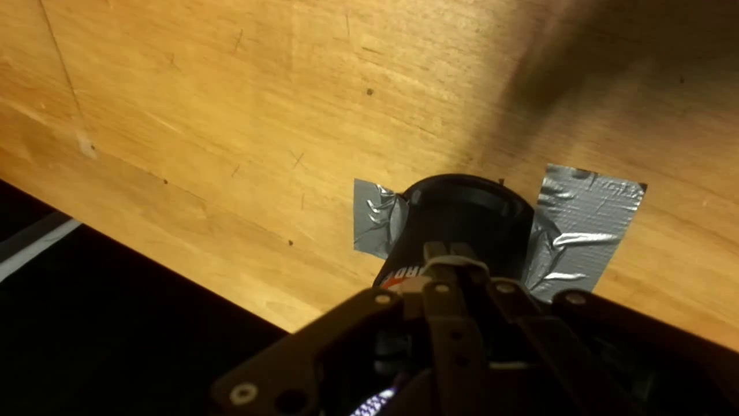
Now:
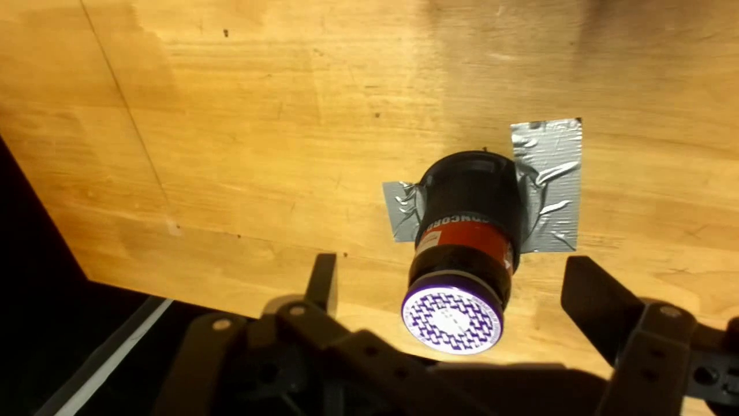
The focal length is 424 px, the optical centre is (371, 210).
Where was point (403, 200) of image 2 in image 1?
[376, 206]
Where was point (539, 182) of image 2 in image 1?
[556, 244]
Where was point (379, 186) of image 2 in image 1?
[349, 181]
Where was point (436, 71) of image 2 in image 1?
[469, 58]
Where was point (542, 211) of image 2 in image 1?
[548, 277]
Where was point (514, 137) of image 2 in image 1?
[546, 180]
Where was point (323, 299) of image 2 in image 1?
on the gripper
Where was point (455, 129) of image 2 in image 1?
[470, 145]
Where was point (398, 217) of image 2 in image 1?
[364, 224]
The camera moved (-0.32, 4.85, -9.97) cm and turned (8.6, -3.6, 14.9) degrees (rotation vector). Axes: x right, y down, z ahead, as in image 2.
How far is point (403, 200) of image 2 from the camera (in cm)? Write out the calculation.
In image 1: (376, 206)
Lens distortion: small
Corrected for the turn = (376, 206) rotated by (-8.6, 3.6, -14.9) degrees = (410, 265)
Shift in y = 265 - 200 = 65 px
Pixels from centre = 265 - 210 = 55 px
Depth = (focal length * move down - pixels from centre * move ahead) / shift = (424 * 4.85 - 55 * (-9.97)) / 65 = (2056.4 - (-548.35)) / 65 = 2604.75 / 65 = 40.1 cm
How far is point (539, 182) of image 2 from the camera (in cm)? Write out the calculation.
In image 1: (556, 244)
Lens distortion: small
Corrected for the turn = (556, 244) rotated by (-8.6, 3.6, -14.9) degrees = (603, 255)
Shift in y = 255 - 182 = 73 px
Pixels from centre = 255 - 210 = 45 px
Depth = (focal length * move down - pixels from centre * move ahead) / shift = (424 * 4.85 - 45 * (-9.97)) / 73 = (2056.4 - (-448.65)) / 73 = 2505.05 / 73 = 34.3 cm
